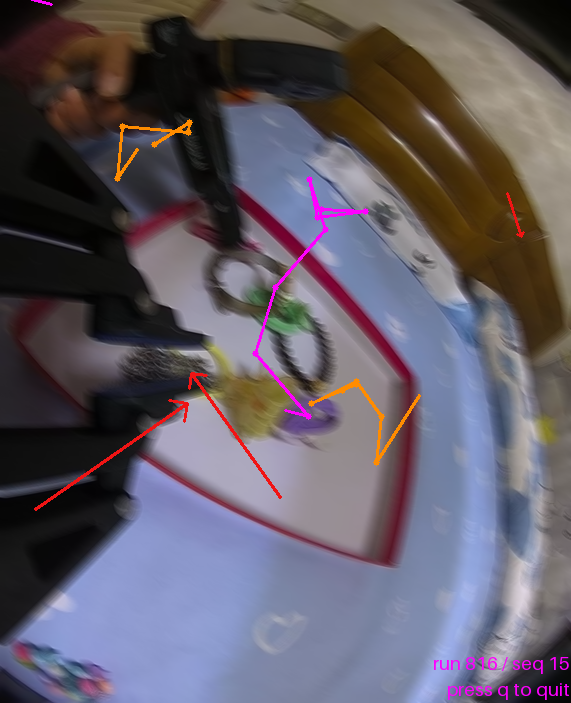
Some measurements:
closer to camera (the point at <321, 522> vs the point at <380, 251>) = The point at <321, 522>
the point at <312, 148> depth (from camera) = 50.8cm
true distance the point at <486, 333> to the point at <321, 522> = 101.3cm
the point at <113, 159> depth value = 16.9cm
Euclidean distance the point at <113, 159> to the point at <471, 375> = 81.5cm
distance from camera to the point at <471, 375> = 56.4cm
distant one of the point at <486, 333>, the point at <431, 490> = The point at <486, 333>
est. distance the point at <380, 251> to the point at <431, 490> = 43.3cm
